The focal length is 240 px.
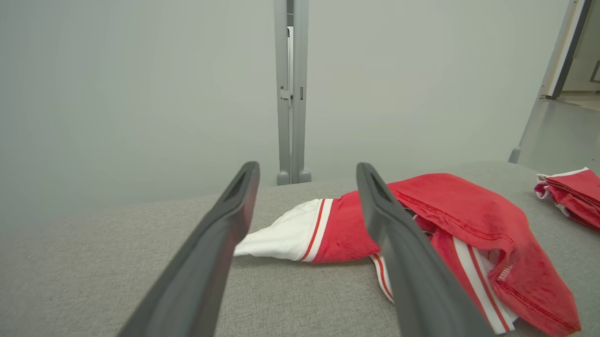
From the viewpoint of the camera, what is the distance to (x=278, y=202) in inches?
15.83

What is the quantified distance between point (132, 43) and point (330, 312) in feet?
2.167

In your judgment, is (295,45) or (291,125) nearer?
(295,45)

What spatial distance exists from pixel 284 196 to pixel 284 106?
347 mm

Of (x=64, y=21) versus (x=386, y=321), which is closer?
(x=386, y=321)

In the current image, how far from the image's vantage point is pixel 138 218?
0.365m

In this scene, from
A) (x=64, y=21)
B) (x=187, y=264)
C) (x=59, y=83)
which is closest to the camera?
(x=187, y=264)

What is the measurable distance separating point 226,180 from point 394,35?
25.26 inches

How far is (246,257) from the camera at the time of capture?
0.295 metres

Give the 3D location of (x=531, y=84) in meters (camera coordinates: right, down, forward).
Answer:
(0.862, -0.313, 0.848)

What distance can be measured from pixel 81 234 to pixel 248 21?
0.538 m

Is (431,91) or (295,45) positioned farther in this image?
(431,91)

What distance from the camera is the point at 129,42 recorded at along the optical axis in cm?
52.3

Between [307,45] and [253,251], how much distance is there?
1.772 feet

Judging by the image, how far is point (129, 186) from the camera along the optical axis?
2.214 feet

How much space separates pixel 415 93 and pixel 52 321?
891mm

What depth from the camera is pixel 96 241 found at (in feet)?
1.047

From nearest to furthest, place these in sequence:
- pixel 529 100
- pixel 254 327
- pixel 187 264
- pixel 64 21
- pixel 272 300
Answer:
pixel 187 264 < pixel 254 327 < pixel 272 300 < pixel 64 21 < pixel 529 100

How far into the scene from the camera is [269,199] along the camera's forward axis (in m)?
0.409

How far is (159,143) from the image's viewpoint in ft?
2.108

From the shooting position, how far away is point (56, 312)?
229 mm

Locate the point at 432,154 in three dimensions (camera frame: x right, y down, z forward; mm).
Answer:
(483, -51, 879)

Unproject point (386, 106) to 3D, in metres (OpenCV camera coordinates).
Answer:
(0.269, -0.194, 0.746)
